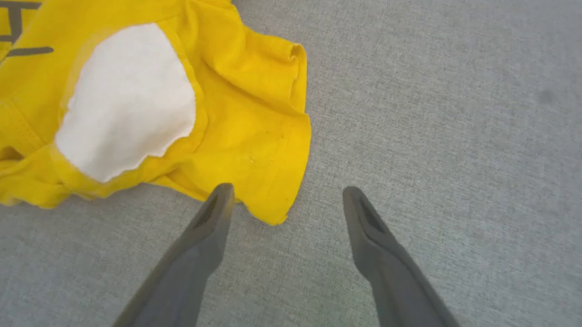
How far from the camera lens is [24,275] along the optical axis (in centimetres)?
12.8

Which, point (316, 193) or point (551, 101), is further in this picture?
point (551, 101)

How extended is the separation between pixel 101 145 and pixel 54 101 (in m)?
0.040

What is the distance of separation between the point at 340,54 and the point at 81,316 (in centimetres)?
19.9

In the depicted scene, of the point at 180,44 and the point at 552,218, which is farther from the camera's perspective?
the point at 552,218

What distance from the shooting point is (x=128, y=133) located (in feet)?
0.391

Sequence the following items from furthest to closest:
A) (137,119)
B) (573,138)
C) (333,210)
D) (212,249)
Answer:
(573,138) → (333,210) → (137,119) → (212,249)

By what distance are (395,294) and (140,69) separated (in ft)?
0.431

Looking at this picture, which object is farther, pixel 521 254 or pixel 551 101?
pixel 551 101

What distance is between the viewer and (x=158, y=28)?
13.1cm

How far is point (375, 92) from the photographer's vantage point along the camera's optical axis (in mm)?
165

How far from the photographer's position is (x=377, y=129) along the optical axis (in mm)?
158

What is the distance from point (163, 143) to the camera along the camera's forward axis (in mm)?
133

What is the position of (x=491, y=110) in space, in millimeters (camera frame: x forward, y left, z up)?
(168, -119, 31)

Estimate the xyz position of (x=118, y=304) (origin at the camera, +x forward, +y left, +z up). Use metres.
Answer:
(0.128, 0.084, -0.069)

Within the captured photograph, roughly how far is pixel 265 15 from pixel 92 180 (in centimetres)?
14.0

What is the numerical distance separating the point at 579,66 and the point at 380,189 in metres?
0.171

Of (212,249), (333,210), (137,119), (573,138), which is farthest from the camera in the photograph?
(573,138)

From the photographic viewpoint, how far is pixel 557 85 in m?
0.179

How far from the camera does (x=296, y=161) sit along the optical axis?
148 mm

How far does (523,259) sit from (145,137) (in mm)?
203

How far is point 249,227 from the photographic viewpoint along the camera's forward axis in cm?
14.1

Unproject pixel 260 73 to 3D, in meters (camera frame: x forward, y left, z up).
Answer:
(0.151, 0.017, 0.049)
